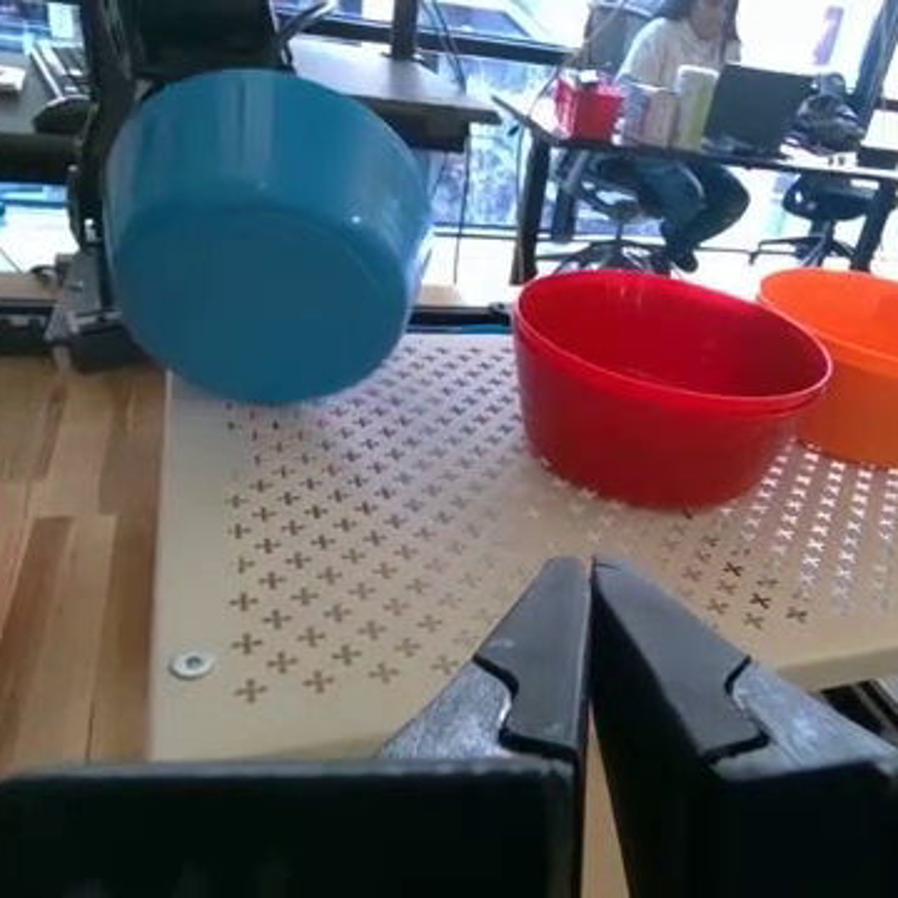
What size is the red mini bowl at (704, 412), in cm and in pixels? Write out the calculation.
Real size ≈ 9.4 cm
Opposite edges: (518, 358), (794, 427)
Apparent size = √((794 - 518)² + (427 - 358)²) = 284 px
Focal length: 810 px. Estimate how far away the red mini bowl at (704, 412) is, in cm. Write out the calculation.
Depth = focal length · real size / apparent size = 810 · 9.4 / 284 = 26.8 cm
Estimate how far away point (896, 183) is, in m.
2.693
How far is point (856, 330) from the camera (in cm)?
39.0
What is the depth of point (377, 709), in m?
0.191
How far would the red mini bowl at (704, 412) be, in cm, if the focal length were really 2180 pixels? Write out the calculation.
Depth = focal length · real size / apparent size = 2180 · 9.4 / 284 = 72.2 cm
